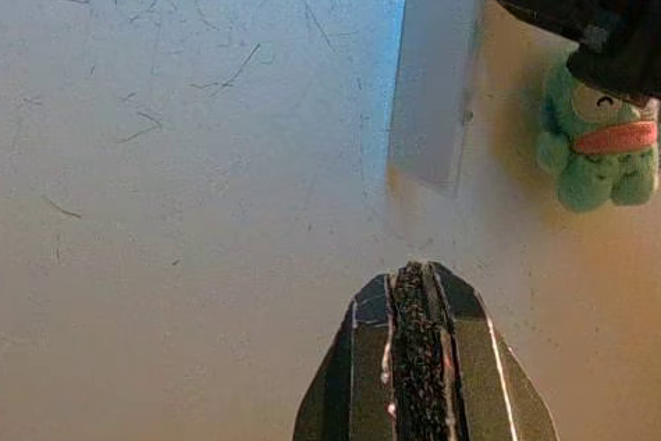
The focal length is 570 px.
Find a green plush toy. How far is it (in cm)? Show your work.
Pixel: (597, 141)
Opposite edges: (541, 127), (658, 169)
Size in the image = sqrt((658 - 541)^2 + (169 - 127)^2) = 124 px
True size ≈ 5.6 cm
Distance = focal length * true size / size in the image = 570 * 5.6 / 124 = 25.7 cm
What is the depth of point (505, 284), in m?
0.310
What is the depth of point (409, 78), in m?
0.238
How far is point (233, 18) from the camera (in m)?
0.203
